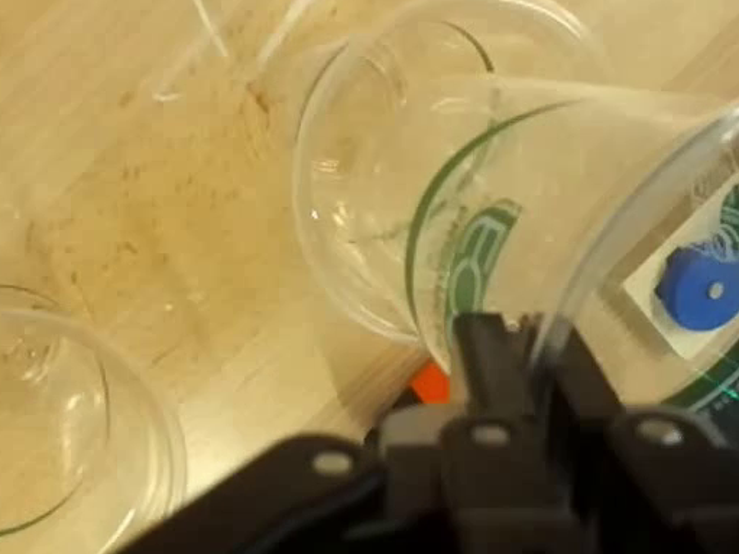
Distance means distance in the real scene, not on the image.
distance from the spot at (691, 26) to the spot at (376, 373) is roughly 0.175 m
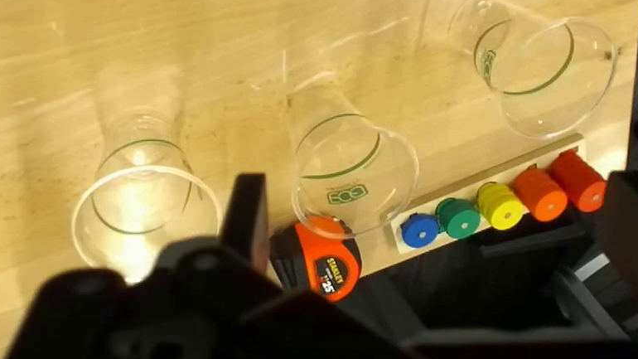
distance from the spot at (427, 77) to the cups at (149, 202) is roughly 0.264 m
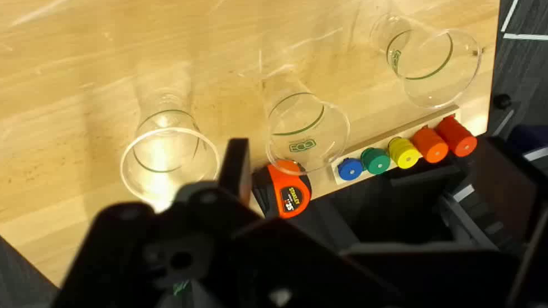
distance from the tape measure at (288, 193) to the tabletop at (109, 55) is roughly 0.307 m
